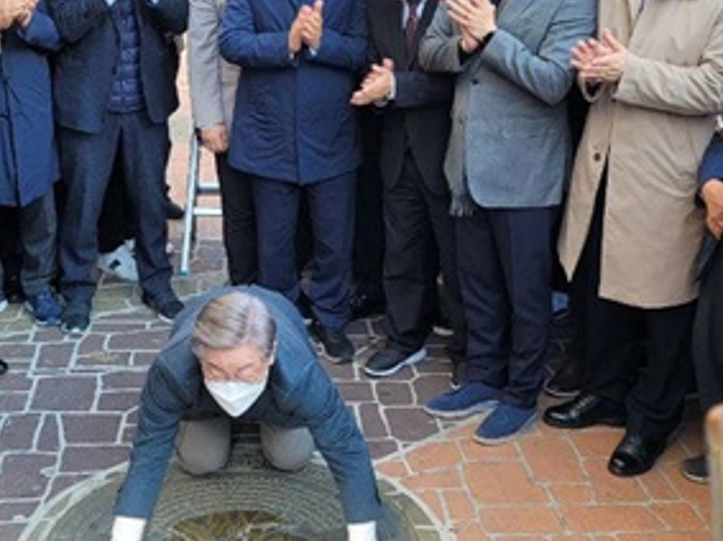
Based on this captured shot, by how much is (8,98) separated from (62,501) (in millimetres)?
1948

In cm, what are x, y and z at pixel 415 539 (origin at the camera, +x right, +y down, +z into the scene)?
(18, 95, 414)

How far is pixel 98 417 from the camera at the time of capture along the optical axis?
16.0ft

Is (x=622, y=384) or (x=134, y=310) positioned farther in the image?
(x=134, y=310)

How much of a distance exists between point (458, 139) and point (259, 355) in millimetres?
1651

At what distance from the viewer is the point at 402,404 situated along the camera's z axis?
5.11 metres

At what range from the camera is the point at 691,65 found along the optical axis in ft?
13.8

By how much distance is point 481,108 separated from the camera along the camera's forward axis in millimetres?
4615

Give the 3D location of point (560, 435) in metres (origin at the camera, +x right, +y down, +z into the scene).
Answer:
(0.81, 0.68, 4.87)

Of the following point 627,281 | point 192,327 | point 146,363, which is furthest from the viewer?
point 146,363

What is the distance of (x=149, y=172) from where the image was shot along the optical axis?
5736mm

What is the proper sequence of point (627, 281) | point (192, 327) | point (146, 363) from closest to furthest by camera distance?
point (192, 327) → point (627, 281) → point (146, 363)

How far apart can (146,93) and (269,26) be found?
2.72ft

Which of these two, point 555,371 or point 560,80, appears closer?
point 560,80

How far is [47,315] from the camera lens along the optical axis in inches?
225

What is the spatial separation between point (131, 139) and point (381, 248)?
138cm

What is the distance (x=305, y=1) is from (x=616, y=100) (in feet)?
4.88

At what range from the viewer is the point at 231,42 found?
5.05 metres

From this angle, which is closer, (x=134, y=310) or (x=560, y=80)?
(x=560, y=80)

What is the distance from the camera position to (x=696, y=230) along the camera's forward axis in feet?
14.1

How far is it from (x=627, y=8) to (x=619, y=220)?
2.61 feet

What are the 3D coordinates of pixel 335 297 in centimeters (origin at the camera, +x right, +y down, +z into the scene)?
(-12, 13, 548)

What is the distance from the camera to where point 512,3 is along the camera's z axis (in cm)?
450
